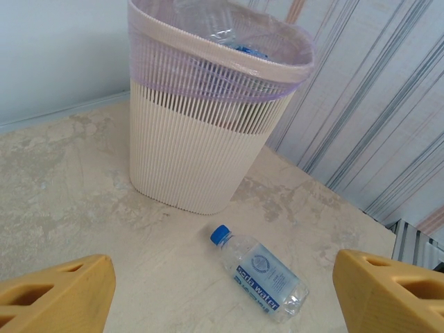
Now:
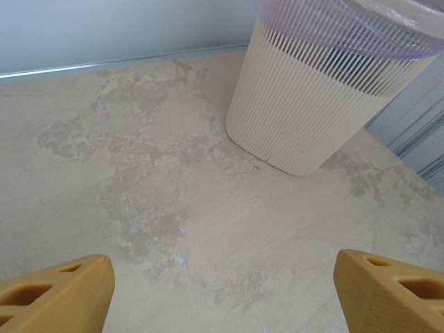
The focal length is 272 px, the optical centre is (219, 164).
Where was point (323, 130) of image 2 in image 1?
[218, 170]
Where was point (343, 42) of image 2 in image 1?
[207, 93]
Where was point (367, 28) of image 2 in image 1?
[222, 79]
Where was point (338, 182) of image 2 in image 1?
[252, 210]
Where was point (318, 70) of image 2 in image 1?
[194, 118]
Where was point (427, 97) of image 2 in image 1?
[317, 116]
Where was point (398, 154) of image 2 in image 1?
[307, 170]
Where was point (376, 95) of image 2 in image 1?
[252, 133]
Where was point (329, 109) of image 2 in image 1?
[217, 151]
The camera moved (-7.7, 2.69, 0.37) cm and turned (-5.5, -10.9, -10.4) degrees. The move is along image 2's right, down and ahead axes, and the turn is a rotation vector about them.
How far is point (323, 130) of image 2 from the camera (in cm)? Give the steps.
Same point in image 1: (218, 170)
Lens distortion: small
Without the rotation = (218, 170) rotated by (5.5, 10.9, 10.4) degrees = (271, 148)
Disparity in x = 271 − 323 = -52 px
Pixels from centre = 271 − 219 = 52 px
Depth = (focal length × move right − pixels from centre × move ahead) / disparity = (272 × (-7.7) − 52 × 0.37) / (-52) = (-2094.4 − 19.24) / (-52) = -2113.64 / (-52) = 40.6 cm
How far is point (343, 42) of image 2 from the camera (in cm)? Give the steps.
Same point in image 1: (207, 93)
Lens distortion: small
Without the rotation = (207, 93) rotated by (5.5, 10.9, 10.4) degrees = (275, 67)
Disparity in x = 275 − 343 = -68 px
Pixels from centre = 275 − 219 = 56 px
Depth = (focal length × move right − pixels from centre × move ahead) / disparity = (272 × (-7.7) − 56 × 0.37) / (-68) = (-2094.4 − 20.72) / (-68) = -2115.12 / (-68) = 31.1 cm
